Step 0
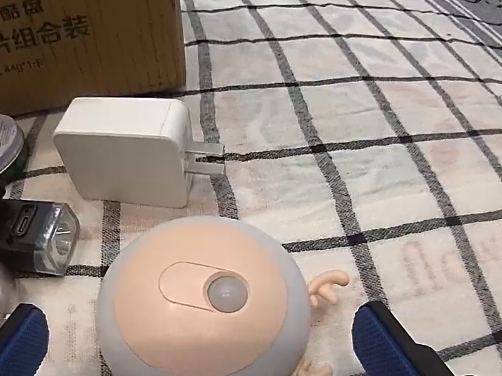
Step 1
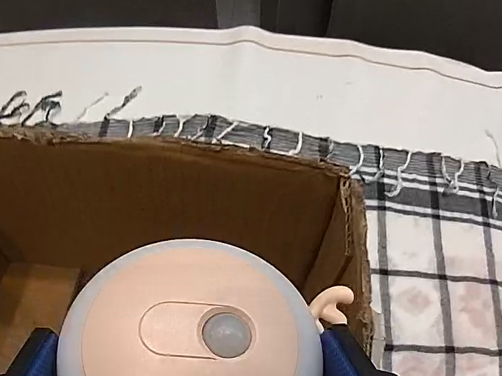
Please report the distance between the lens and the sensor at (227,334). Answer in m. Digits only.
0.097
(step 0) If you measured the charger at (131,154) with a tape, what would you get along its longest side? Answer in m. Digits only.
0.075
